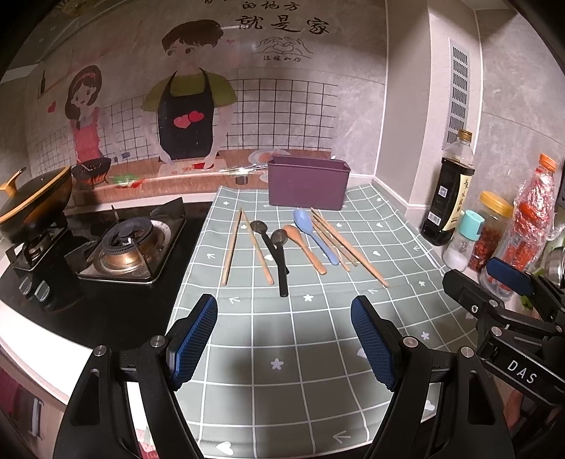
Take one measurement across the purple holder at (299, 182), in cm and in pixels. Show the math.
Physical size ≈ 17.9 cm
Opposite edges: (268, 179), (346, 186)
Size in the image = √((346 - 268)² + (186 - 179)²) = 78 px
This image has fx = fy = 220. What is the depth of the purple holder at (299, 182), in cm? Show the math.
Depth = focal length × physical size / size in the image = 220 × 17.9 / 78 = 50.5 cm
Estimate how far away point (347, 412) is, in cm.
15.6
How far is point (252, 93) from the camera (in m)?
0.450
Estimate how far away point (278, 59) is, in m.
0.402
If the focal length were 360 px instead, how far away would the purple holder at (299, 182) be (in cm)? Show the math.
Depth = focal length × physical size / size in the image = 360 × 17.9 / 78 = 82.6 cm
